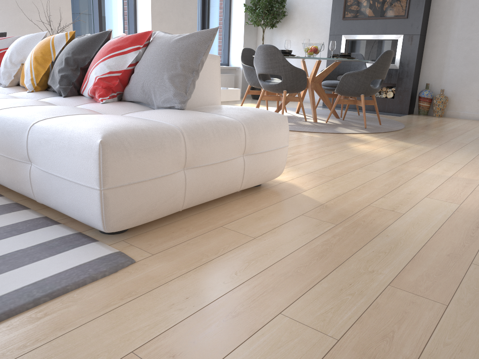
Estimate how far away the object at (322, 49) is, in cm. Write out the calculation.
Edges: (323, 42), (320, 54)
Physical size ≈ 17.0 cm
Size in pixels = √((323 - 320)² + (54 - 42)²) = 12 px
Focal length ≈ 410 px
Depth = focal length · physical size / size in pixels = 410 · 17.0 / 12 = 580.8 cm
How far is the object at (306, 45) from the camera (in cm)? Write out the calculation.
Edges: (305, 38), (305, 56)
Physical size ≈ 21.0 cm
Size in pixels = 56 - 38 = 18 px
Depth = focal length · physical size / size in pixels = 410 · 21.0 / 18 = 478.3 cm
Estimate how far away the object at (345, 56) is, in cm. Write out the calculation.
Edges: (332, 56), (354, 57)
Physical size ≈ 27.7 cm
Size in pixels = √((354 - 332)² + (57 - 56)²) = 22 px
Depth = focal length · physical size / size in pixels = 410 · 27.7 / 22 = 516.2 cm
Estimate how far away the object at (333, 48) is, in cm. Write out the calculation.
Edges: (332, 40), (332, 58)
Physical size ≈ 22.3 cm
Size in pixels = 58 - 40 = 18 px
Depth = focal length · physical size / size in pixels = 410 · 22.3 / 18 = 507.9 cm
